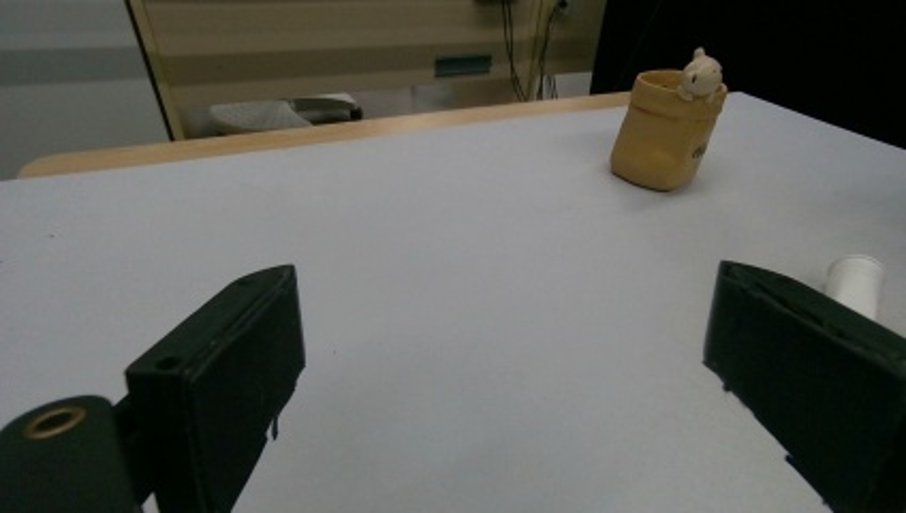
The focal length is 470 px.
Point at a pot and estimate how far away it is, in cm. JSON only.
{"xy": [665, 129], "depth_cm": 35.3}
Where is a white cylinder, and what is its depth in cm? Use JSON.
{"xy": [853, 283], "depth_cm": 25.5}
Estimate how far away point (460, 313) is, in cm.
25.0
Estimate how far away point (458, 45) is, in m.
1.52
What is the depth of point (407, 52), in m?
1.46
